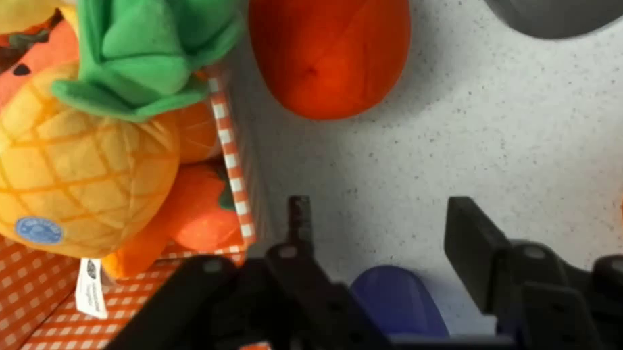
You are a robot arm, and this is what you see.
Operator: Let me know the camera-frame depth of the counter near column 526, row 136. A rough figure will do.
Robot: Around 275 mm.
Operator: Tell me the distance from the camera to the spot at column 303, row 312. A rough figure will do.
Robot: Around 96 mm.
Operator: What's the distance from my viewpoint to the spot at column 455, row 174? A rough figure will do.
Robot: Around 290 mm.
